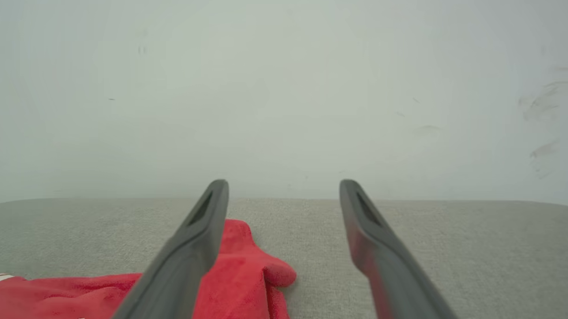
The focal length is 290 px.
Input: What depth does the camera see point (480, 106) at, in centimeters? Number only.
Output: 50.0
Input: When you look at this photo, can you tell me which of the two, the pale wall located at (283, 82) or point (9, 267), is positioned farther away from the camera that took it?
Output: pale wall located at (283, 82)
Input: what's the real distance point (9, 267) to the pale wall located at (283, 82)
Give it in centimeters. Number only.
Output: 49.0
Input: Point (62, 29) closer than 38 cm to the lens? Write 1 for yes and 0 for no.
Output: 0
